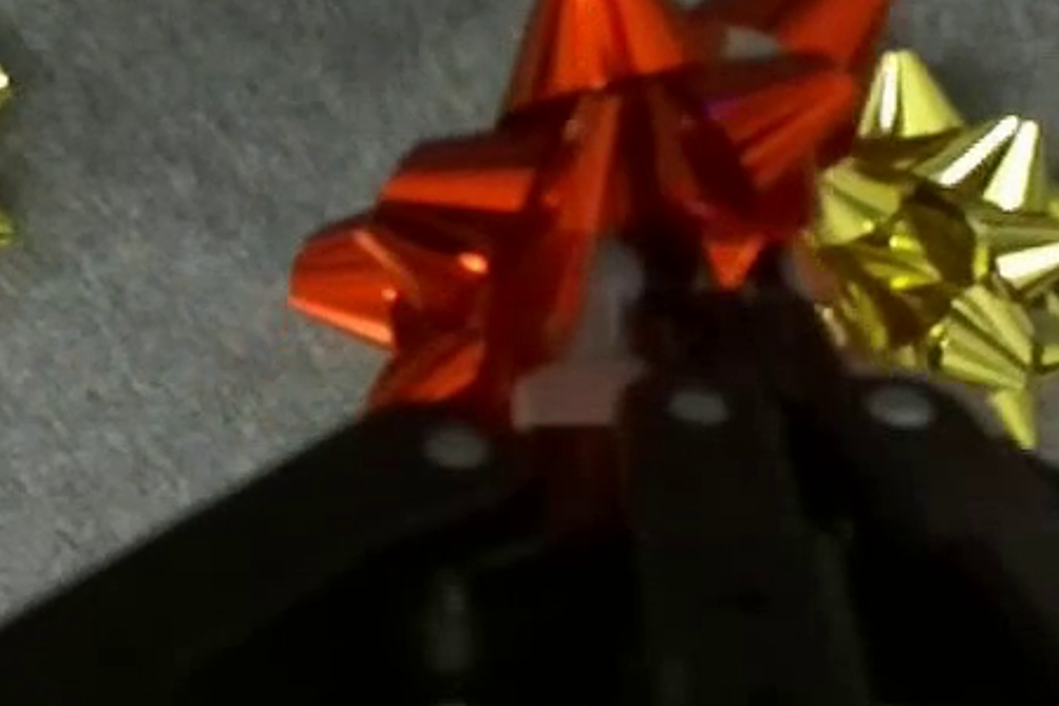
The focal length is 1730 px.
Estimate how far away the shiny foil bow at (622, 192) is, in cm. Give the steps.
Physical span ~ 2.9 cm
Edge pixels: (508, 90), (729, 288)
Apparent span = sqrt((729 - 508)**2 + (288 - 90)**2) = 297 px
Distance = focal length * physical span / apparent span = 1730 * 2.9 / 297 = 16.9 cm
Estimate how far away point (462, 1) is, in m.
0.26
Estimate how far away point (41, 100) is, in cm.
26.3
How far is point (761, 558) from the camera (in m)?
0.10
